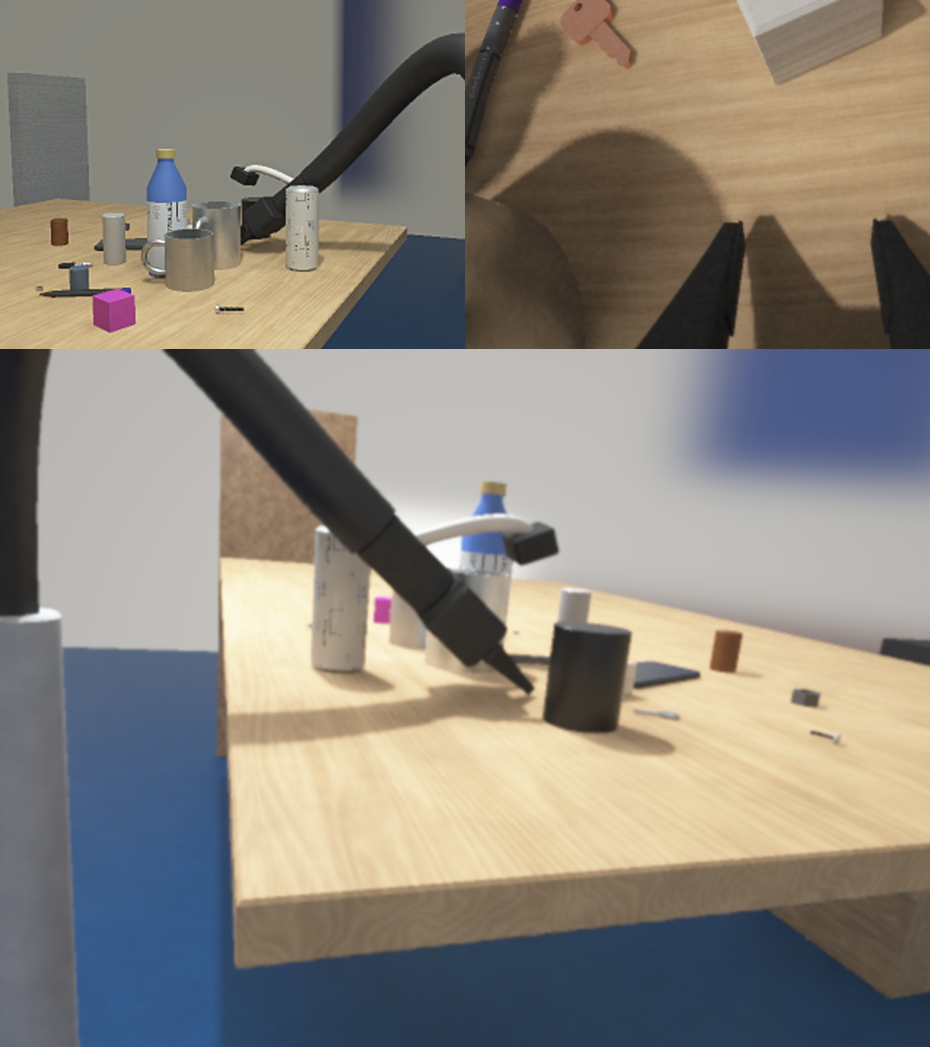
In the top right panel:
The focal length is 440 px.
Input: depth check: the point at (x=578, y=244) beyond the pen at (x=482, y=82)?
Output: no
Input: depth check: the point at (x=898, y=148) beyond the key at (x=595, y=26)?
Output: no
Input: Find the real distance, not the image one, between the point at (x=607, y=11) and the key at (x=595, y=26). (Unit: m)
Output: roughly 0.008 metres
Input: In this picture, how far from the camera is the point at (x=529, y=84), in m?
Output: roughly 0.170 metres
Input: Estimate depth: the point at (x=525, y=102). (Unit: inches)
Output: roughly 6.6 inches
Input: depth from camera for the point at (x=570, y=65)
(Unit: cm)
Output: roughly 16.4 centimetres
